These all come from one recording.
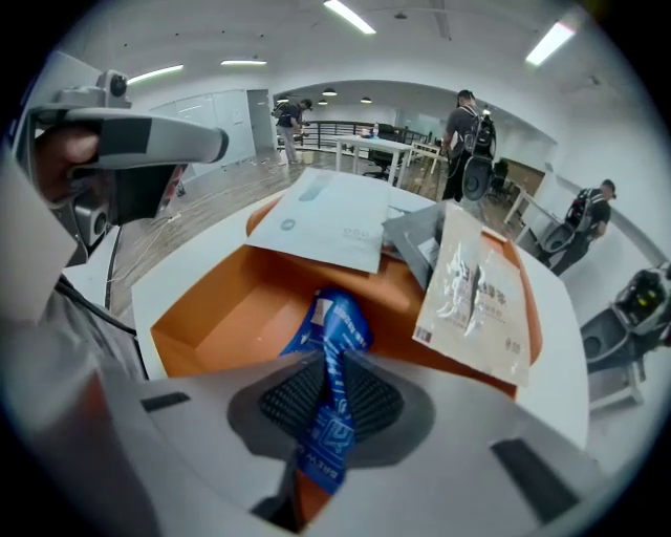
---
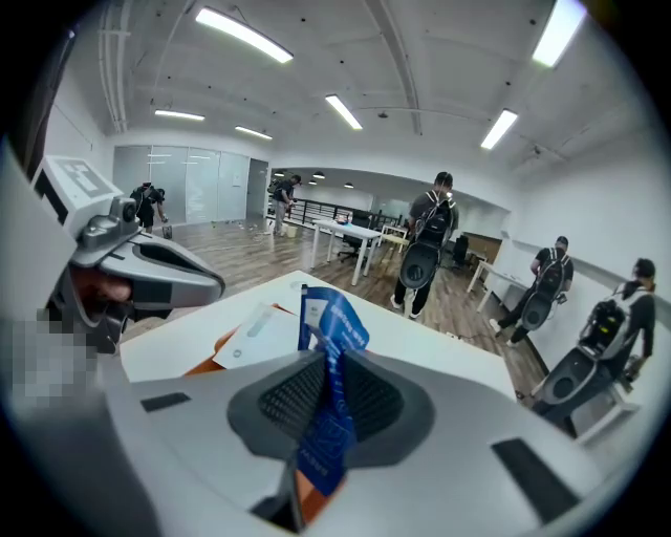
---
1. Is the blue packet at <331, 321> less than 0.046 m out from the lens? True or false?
False
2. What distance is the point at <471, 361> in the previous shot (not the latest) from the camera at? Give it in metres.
0.060
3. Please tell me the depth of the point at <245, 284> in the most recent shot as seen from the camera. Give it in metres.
1.756
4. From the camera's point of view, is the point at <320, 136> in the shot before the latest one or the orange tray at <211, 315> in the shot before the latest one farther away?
point at <320, 136> in the shot before the latest one
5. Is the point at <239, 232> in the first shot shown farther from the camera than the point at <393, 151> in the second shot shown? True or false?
False
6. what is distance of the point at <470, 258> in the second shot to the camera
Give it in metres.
4.095
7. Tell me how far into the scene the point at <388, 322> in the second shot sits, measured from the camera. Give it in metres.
0.429
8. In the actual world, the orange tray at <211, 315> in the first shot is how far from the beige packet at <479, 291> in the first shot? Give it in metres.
0.208
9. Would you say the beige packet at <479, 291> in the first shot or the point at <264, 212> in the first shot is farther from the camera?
point at <264, 212> in the first shot
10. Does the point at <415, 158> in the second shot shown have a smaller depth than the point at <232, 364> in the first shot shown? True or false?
False
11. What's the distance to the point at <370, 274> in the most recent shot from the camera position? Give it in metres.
2.633
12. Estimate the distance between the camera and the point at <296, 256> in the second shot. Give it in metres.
2.856
